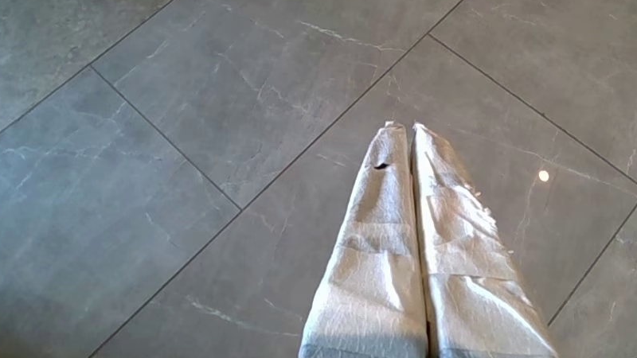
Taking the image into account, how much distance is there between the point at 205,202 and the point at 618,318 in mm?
583

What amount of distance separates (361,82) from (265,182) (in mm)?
221

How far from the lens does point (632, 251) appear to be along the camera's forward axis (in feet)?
2.229

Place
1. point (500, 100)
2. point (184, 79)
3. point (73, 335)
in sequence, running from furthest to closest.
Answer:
point (184, 79)
point (500, 100)
point (73, 335)

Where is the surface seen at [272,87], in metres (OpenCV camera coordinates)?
(-0.071, -0.145, 0.825)

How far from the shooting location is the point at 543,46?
815 mm

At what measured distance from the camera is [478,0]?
86.0cm

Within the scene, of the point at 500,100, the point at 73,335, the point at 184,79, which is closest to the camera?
the point at 73,335

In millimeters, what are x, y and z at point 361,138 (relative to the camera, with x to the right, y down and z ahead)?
(66, -62, 778)

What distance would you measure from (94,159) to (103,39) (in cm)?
22.4

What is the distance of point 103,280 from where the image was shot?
28.76 inches

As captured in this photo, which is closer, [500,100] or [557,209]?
[557,209]

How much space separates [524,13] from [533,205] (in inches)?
13.55

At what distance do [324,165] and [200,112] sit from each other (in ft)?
0.708

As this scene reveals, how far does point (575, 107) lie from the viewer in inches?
30.28

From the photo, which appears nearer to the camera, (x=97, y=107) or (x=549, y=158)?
(x=549, y=158)

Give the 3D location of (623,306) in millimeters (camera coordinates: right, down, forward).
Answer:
(403, 169, 654)

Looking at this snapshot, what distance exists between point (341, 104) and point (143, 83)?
0.319 m

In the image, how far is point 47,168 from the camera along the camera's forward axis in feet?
2.638

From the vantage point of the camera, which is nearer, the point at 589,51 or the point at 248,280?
the point at 248,280

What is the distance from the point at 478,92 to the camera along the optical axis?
2.600ft

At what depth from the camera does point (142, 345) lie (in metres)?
0.693

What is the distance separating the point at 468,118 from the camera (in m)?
0.776
